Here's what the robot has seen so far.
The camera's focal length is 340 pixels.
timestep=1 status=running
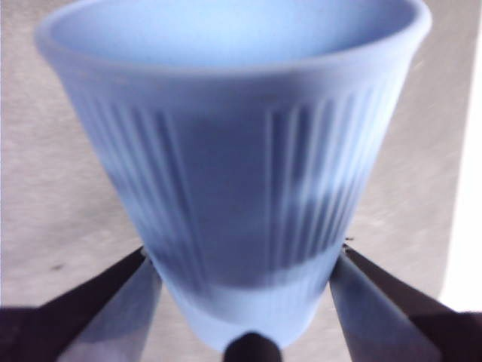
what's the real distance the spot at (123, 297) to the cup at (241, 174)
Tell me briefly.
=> approx 5 centimeters
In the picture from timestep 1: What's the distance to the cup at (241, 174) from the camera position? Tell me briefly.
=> 7 centimeters or so.
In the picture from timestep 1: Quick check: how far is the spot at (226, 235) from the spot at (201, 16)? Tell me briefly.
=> Straight line: 7 centimeters.
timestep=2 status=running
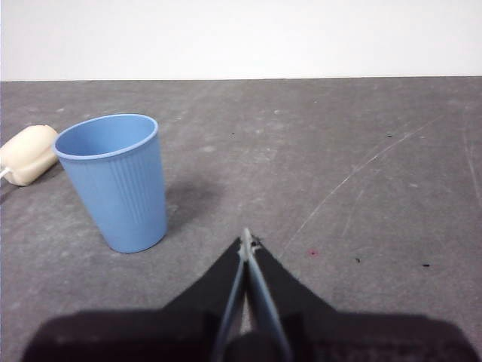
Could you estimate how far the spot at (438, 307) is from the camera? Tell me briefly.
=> Roughly 24 centimeters from the viewpoint.
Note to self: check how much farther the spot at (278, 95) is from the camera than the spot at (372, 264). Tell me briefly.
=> 37 centimeters farther.
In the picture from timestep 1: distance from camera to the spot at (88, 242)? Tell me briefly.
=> Roughly 23 centimeters.
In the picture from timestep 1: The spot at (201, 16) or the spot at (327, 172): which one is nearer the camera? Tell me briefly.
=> That's the spot at (327, 172).
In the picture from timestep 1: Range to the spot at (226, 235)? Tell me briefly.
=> 8 centimeters or so.
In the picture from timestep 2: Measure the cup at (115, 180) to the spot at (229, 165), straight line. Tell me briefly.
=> roughly 19 centimeters
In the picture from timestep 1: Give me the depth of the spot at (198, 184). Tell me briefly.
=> It's roughly 7 centimeters from the lens.
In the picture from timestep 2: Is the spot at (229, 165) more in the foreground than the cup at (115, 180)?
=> nope
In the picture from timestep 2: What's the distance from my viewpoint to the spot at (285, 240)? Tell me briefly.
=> 31 centimeters, roughly.
